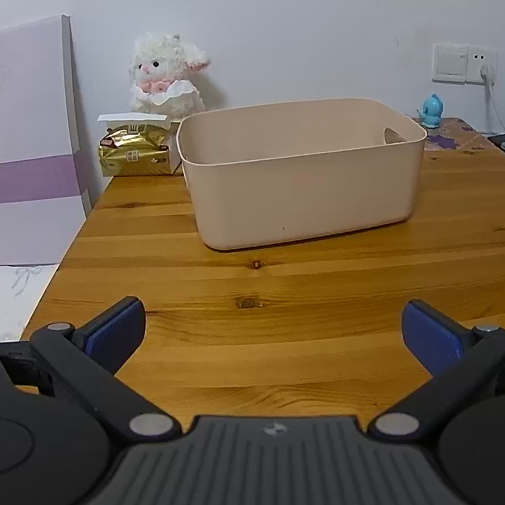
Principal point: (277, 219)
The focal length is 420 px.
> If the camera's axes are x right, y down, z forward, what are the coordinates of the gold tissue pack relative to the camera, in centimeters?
(-23.3, -9.8, 68.6)
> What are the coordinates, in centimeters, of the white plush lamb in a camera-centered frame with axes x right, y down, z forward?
(-20.7, -26.1, 72.7)
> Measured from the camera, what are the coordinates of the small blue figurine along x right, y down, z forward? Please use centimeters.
(33.1, -19.3, 83.5)
